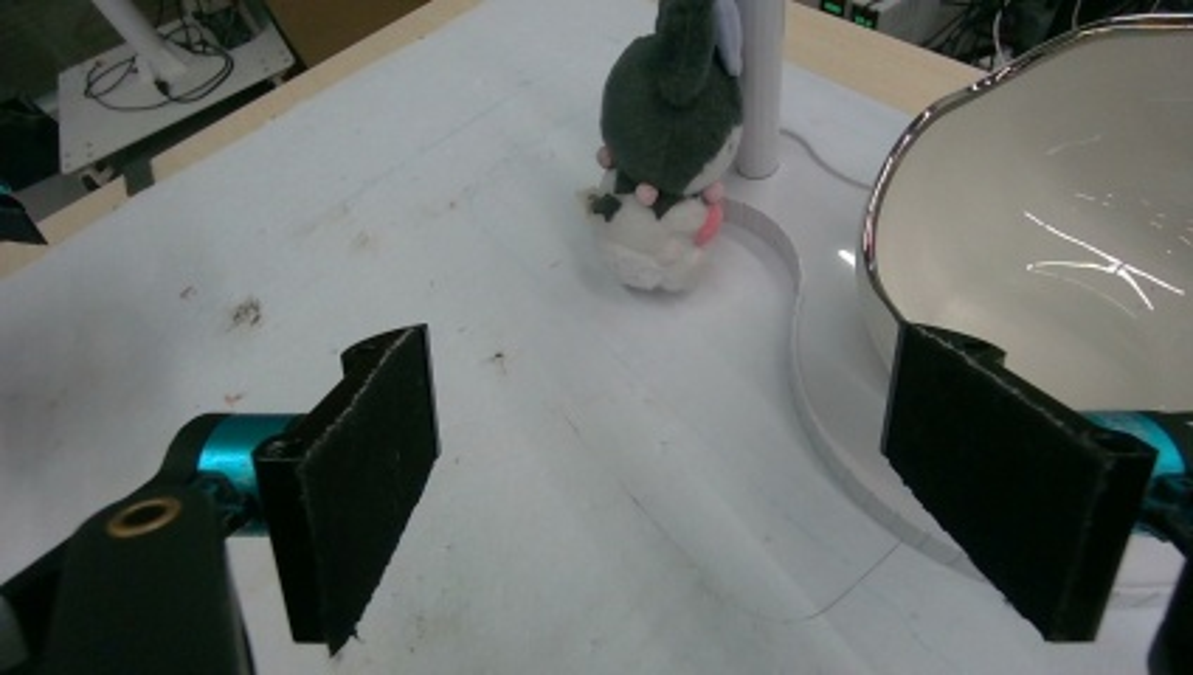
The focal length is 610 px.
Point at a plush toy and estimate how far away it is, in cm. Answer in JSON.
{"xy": [673, 91], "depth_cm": 20.7}
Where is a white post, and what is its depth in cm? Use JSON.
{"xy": [763, 77], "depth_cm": 26.0}
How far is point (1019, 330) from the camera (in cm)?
22.3
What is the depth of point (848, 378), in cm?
22.8
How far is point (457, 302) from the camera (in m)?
0.30
